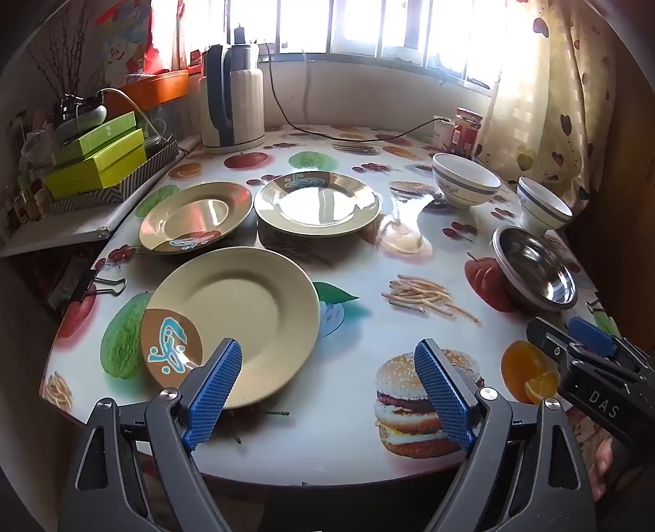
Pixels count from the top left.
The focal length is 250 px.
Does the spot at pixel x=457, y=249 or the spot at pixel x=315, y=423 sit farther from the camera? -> The spot at pixel x=457, y=249.
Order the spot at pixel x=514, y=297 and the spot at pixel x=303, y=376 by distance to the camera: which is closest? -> The spot at pixel x=303, y=376.
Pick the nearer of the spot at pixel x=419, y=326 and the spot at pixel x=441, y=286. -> The spot at pixel x=419, y=326.
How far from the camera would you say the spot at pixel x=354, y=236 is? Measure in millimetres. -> 269 mm.
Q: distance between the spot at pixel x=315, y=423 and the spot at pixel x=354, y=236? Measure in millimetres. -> 191 mm.
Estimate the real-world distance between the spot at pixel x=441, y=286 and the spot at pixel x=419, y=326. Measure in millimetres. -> 57 mm.
